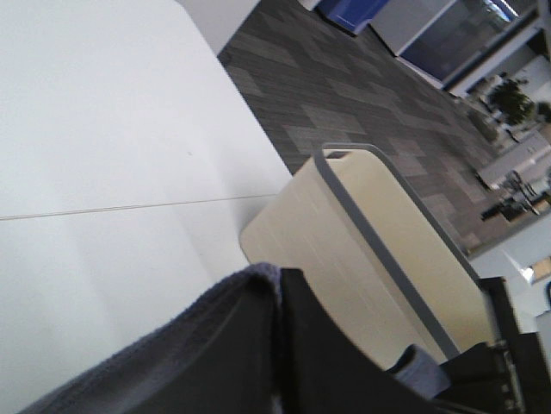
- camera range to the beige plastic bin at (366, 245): 0.538 m
